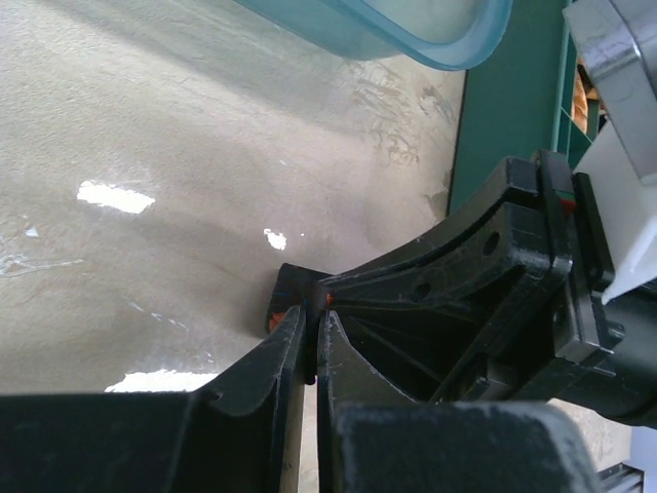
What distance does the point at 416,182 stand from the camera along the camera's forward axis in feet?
0.98

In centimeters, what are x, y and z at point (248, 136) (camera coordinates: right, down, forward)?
(-4.6, -6.0, 21.1)

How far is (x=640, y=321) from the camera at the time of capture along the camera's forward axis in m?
0.13

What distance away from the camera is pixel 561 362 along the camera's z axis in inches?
4.41

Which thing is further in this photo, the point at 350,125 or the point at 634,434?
the point at 634,434

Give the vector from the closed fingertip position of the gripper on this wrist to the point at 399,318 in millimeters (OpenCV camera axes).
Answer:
(34, 4, 14)

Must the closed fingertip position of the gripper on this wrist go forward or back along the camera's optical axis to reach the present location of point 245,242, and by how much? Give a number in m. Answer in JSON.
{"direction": "forward", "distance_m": 0.063}

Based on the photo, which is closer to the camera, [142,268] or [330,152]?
[142,268]

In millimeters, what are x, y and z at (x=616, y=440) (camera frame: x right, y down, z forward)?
(445, 301, 625)

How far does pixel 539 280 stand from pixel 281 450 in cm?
8.3

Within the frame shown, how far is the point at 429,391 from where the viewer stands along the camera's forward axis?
173mm

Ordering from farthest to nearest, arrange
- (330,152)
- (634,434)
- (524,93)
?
1. (634,434)
2. (524,93)
3. (330,152)

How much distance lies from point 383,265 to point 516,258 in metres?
0.07

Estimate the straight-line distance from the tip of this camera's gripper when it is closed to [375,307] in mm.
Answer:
27

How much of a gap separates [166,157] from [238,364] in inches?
5.06

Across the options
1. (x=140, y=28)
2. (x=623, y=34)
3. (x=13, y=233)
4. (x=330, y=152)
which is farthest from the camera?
(x=330, y=152)

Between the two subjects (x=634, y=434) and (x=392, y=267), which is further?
(x=634, y=434)

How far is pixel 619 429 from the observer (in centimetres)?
63.3

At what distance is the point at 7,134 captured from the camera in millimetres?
148

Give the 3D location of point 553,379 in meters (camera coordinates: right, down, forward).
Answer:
(0.066, 0.039, 0.120)

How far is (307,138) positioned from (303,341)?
0.509 ft

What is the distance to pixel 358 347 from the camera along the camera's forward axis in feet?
0.61

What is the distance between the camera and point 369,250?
0.27 m

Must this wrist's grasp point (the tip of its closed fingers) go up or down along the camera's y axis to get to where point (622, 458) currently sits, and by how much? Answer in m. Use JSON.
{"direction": "down", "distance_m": 0.317}

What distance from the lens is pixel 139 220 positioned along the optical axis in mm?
177

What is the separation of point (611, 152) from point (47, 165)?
0.20 m

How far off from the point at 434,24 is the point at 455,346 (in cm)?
16.7
